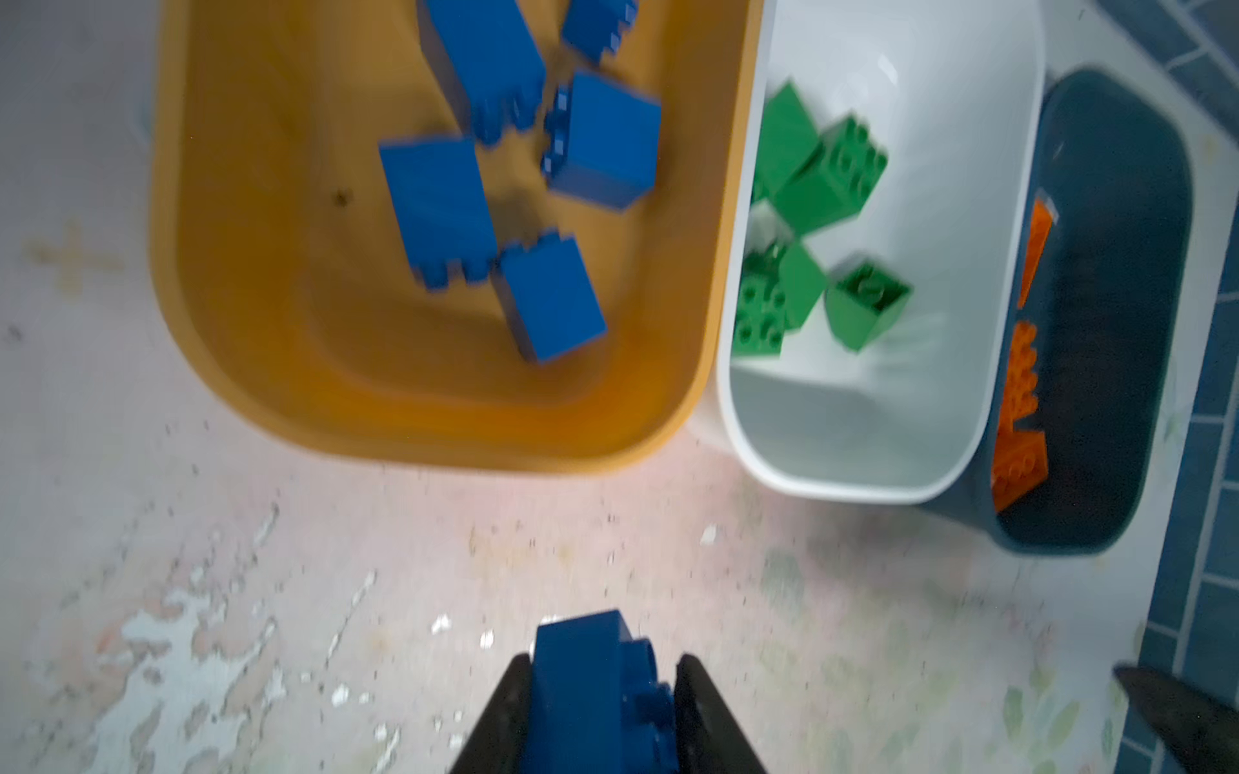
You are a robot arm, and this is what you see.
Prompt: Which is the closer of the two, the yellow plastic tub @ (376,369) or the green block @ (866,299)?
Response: The yellow plastic tub

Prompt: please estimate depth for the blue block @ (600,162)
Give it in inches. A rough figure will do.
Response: 7 inches

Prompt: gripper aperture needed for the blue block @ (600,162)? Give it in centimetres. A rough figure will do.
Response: 5 centimetres

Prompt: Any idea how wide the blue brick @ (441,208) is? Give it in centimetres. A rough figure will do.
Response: 3 centimetres

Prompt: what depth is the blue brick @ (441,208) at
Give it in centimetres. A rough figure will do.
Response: 15 centimetres

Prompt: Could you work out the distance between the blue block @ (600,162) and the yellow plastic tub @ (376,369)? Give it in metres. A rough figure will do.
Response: 0.12 metres

